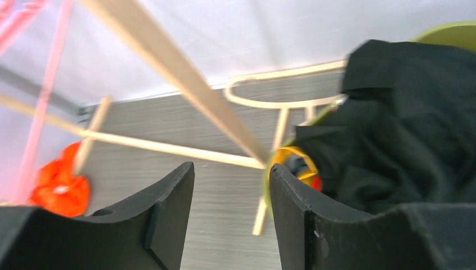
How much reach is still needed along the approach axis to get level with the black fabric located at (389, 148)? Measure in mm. 79 millimetres
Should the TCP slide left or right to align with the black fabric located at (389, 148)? Right
